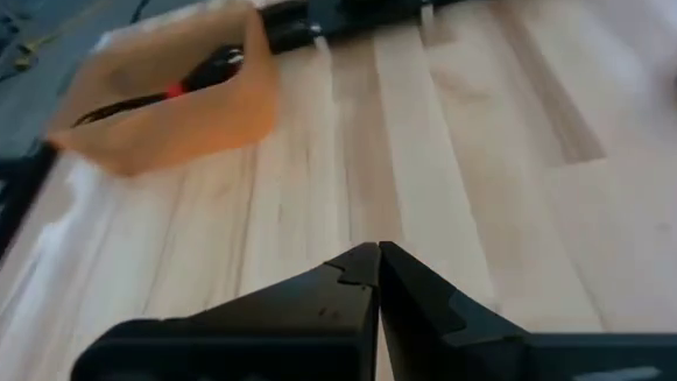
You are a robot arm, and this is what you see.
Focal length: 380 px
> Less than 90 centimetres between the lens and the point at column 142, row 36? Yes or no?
Yes.
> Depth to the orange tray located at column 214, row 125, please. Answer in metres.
The orange tray located at column 214, row 125 sits about 0.311 metres away.
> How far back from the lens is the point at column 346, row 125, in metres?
Roughly 0.312 metres.
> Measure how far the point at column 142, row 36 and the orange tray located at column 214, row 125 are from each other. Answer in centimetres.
Straight line: 15.2 centimetres.
